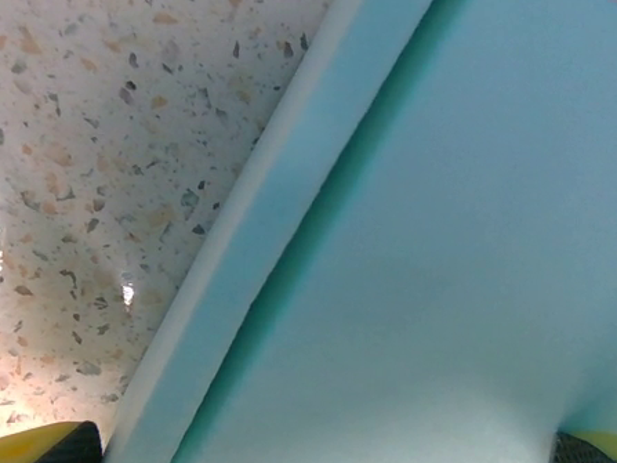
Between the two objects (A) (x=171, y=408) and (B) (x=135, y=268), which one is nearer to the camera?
(A) (x=171, y=408)

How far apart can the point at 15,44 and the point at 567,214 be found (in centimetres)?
9.0

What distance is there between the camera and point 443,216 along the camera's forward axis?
74mm

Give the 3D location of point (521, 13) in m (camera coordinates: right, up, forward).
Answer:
(0.027, 0.028, 0.069)

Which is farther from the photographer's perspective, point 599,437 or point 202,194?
point 202,194

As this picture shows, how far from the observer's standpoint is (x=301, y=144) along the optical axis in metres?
0.064

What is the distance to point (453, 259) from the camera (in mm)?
76

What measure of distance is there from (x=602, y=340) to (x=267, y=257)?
0.058 m

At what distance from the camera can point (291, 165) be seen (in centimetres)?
6.5

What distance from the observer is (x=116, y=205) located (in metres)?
0.099

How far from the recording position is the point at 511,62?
70mm

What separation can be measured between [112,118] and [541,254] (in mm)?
74

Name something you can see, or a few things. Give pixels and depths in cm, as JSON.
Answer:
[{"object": "folded wall", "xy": [251, 271], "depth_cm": 6.6}]

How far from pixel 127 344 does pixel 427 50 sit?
0.263 feet

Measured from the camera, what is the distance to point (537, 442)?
0.283 ft

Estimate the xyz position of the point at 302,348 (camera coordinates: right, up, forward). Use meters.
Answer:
(-0.001, -0.016, 0.072)

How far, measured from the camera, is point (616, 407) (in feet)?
0.292

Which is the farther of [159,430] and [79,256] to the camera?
[79,256]
